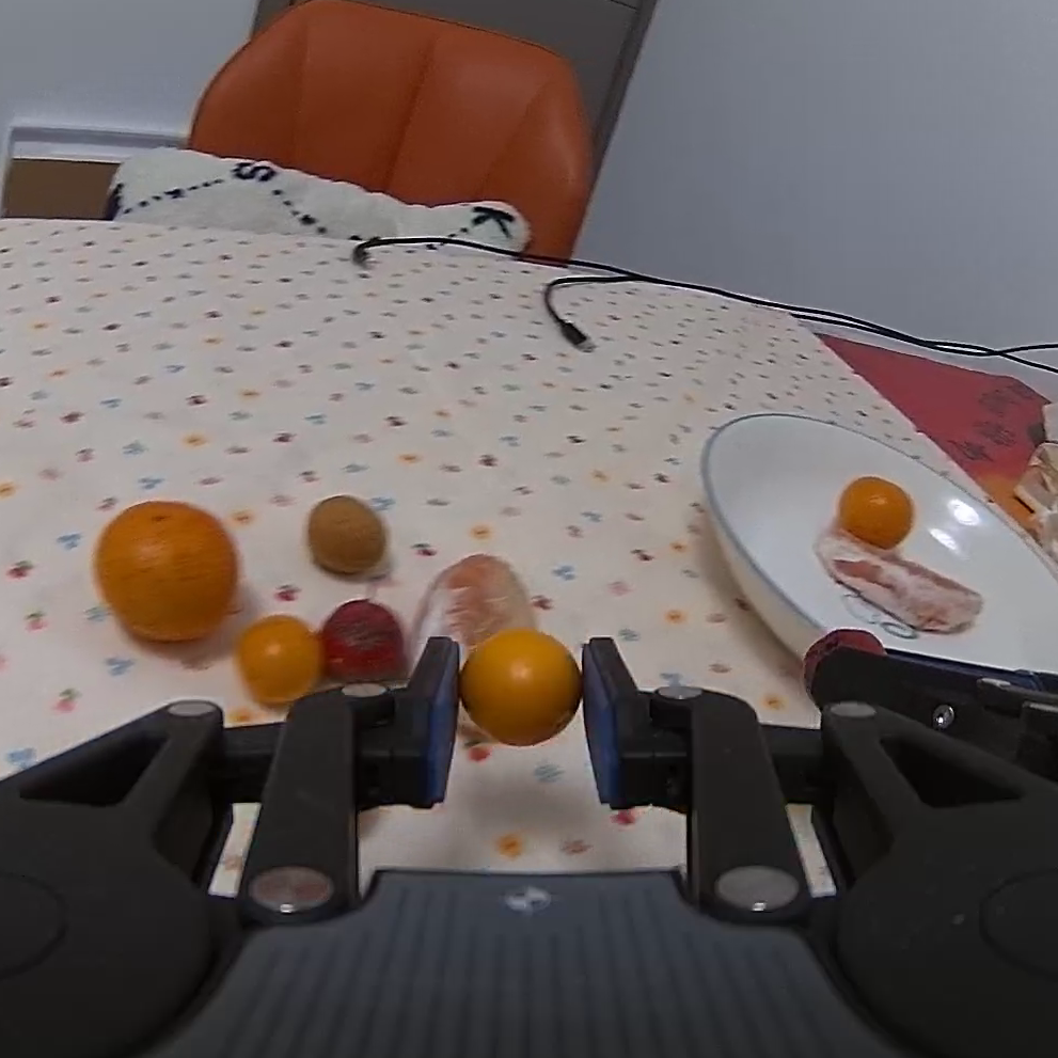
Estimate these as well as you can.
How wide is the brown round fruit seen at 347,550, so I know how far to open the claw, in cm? 2.7
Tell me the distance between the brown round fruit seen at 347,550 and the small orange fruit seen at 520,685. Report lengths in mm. 130
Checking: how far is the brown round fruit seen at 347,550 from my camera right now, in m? 0.253
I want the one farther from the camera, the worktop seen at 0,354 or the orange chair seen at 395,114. orange chair
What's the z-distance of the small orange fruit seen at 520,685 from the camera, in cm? 13.7
